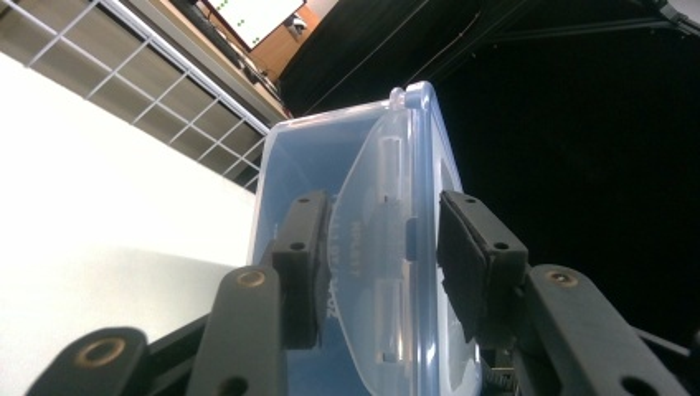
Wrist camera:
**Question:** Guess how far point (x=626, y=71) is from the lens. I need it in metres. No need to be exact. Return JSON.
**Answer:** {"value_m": 1.15}

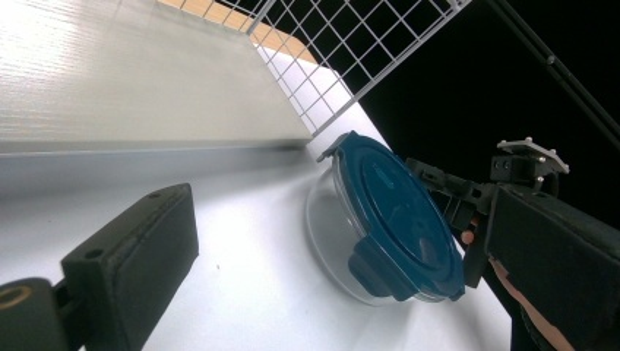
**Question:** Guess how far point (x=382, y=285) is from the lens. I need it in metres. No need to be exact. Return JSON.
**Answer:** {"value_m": 0.21}

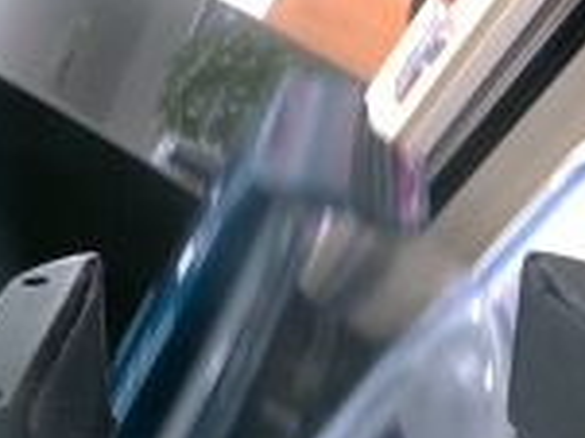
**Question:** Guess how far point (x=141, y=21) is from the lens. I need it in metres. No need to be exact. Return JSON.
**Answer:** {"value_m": 4.03}

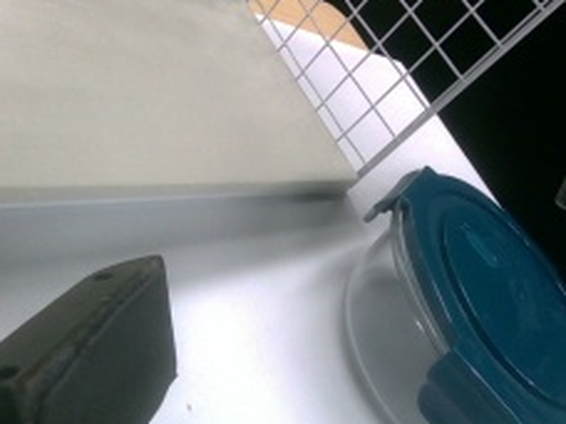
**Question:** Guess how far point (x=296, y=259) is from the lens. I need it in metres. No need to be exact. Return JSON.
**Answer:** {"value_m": 0.27}

